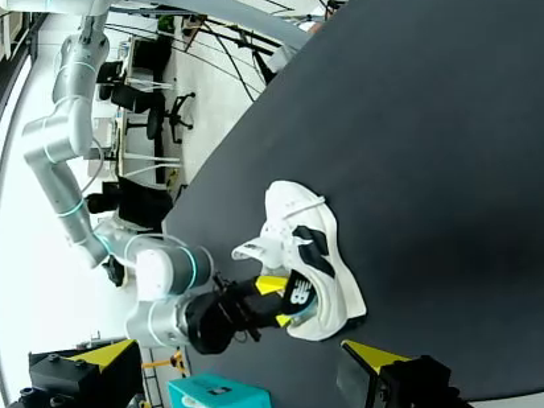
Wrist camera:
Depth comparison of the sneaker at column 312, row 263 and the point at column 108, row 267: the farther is the point at column 108, row 267.
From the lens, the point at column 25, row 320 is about 204.7 centimetres away.
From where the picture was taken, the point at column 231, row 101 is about 234.8 centimetres away.
